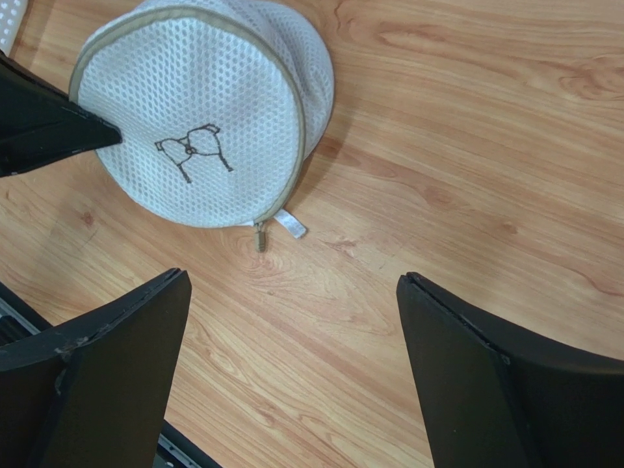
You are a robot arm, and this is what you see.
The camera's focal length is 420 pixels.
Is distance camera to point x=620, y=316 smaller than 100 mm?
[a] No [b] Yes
[a]
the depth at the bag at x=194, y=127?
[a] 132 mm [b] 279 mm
[b]
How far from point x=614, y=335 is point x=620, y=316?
11 mm.
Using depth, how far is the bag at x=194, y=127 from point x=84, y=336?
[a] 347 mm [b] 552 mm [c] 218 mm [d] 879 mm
[c]
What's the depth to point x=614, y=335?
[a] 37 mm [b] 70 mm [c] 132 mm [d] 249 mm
[d]
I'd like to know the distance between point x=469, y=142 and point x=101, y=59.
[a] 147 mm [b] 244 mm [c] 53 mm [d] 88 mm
[b]
